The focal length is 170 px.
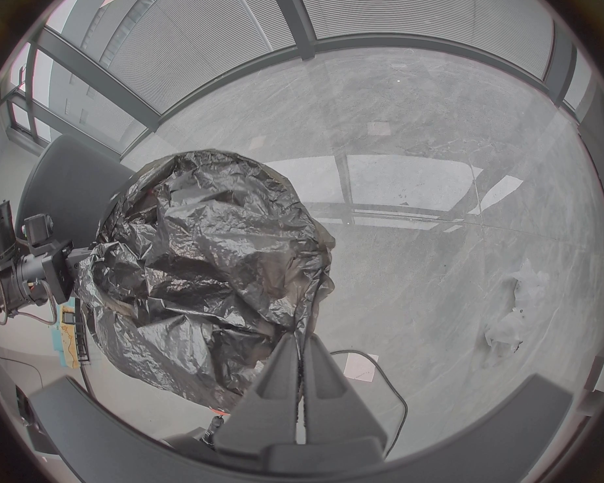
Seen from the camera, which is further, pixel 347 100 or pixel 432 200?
pixel 347 100

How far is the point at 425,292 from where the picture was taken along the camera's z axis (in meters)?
0.26

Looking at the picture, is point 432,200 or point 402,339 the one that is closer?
point 402,339

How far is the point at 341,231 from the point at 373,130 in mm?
276

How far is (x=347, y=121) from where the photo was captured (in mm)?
393

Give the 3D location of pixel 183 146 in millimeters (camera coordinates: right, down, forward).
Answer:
(-617, -502, 699)

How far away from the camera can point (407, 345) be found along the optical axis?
24.4cm

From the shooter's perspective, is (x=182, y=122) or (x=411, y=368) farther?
(x=182, y=122)

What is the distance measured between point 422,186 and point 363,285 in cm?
23.7

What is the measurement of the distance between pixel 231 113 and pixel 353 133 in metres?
0.59

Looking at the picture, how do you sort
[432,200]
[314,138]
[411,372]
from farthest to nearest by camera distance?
[314,138] > [432,200] > [411,372]

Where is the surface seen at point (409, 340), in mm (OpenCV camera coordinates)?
(193, 176, 246)

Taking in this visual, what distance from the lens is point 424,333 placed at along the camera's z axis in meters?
0.24

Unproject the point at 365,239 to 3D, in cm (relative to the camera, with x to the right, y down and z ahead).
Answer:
(12.4, -0.4, 31.9)

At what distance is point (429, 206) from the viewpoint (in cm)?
28.7

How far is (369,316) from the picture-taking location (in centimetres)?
28.3

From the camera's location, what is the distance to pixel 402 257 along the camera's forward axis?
0.947 feet

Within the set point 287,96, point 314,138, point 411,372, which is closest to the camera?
point 411,372

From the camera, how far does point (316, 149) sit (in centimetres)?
40.1

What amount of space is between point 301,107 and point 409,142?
357 mm

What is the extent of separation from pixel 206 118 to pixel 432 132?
3.239ft

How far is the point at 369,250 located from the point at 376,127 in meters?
0.31

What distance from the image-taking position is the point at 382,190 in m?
0.33
